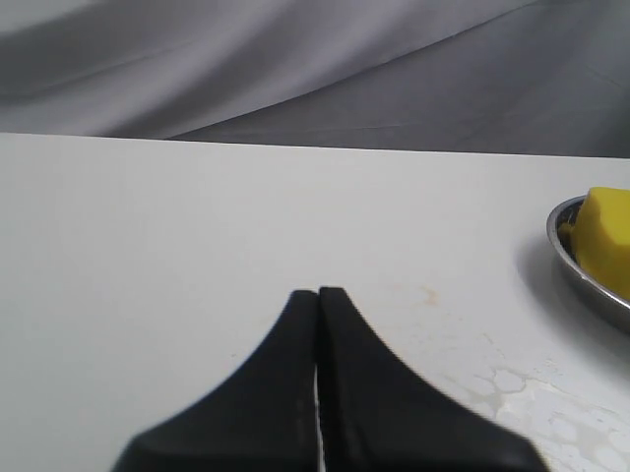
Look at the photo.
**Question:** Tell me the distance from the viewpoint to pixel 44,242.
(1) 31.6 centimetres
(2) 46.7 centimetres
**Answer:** 2

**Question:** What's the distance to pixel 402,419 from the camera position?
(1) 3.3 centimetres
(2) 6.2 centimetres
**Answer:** 2

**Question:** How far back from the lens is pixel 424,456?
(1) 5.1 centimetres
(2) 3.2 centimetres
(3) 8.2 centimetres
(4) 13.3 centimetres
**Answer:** 1

